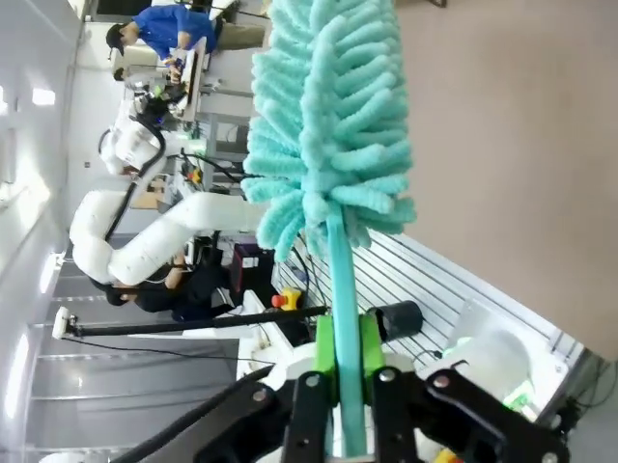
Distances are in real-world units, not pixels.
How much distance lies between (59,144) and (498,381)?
644.3cm

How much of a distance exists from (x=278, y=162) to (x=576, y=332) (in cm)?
37.9

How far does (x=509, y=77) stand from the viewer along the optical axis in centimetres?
36.2

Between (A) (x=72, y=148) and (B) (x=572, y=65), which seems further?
(A) (x=72, y=148)

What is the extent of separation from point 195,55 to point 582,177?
91.76 inches

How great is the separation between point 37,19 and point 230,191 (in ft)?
10.56

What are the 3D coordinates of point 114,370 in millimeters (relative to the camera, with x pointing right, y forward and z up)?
(-1854, 2981, -1283)

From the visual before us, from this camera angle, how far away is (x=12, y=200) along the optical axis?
286.4cm

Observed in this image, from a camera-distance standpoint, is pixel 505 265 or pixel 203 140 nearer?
pixel 505 265

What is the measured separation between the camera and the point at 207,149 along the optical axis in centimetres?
227.7

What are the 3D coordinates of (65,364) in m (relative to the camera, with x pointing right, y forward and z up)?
(-2.405, 2.854, -1.249)

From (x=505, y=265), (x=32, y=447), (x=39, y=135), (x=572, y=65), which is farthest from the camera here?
(x=39, y=135)

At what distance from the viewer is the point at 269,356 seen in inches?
42.51

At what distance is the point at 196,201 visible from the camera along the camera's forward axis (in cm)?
92.0

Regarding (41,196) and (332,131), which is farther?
(41,196)

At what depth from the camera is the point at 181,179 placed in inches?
116.19

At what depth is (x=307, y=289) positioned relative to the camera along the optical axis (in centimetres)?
106.5

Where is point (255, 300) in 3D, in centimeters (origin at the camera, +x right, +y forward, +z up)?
(-16.1, 119.9, -20.5)

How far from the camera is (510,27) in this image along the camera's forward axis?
0.34 meters

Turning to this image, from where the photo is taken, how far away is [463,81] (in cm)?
42.9

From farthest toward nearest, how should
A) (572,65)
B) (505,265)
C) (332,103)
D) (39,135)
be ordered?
(39,135)
(505,265)
(572,65)
(332,103)

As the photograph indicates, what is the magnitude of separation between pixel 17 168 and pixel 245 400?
437.4cm

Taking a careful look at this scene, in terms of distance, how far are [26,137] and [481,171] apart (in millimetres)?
4600
